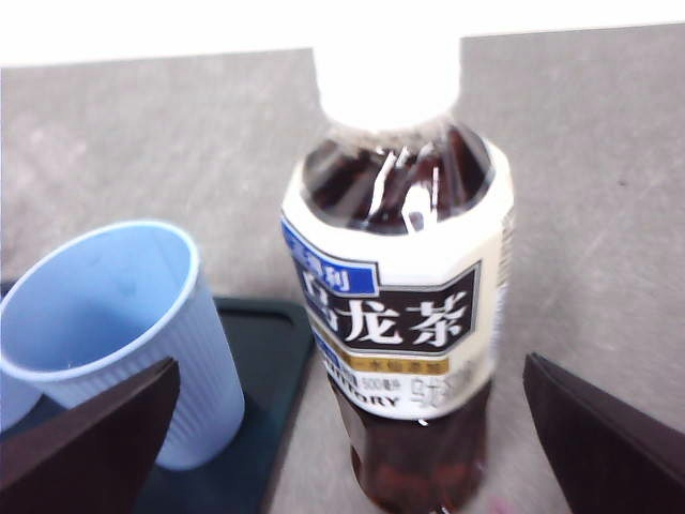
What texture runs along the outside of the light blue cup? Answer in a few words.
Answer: Fine vertical ridges
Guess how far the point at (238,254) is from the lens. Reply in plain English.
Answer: Approximately 36.4 centimeters.
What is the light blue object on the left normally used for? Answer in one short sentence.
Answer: It is a cup, normally used for holding drinks.
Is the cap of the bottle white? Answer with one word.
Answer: Yes
